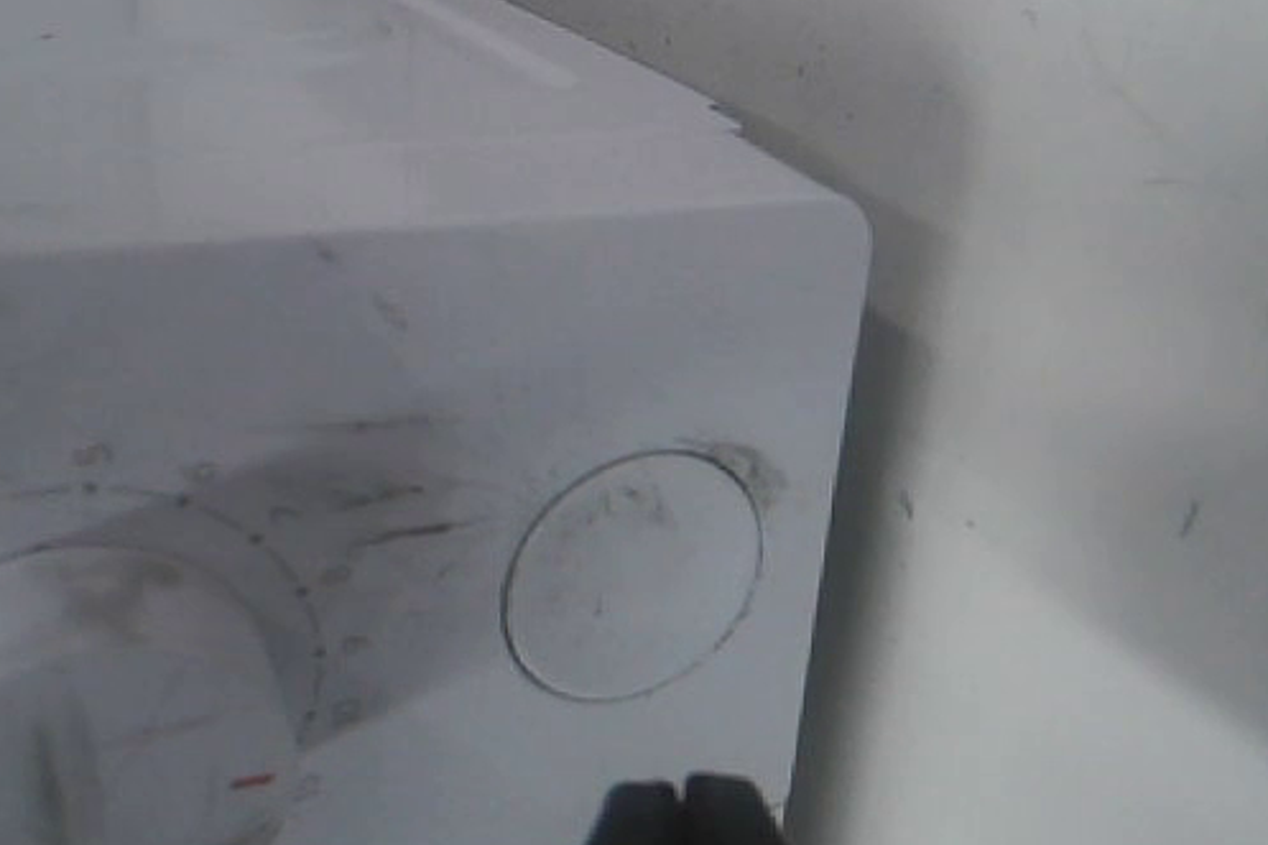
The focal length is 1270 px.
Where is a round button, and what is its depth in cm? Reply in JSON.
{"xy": [634, 573], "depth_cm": 15.5}
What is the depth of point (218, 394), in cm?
12.2
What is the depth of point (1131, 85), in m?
0.14
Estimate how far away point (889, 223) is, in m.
0.17
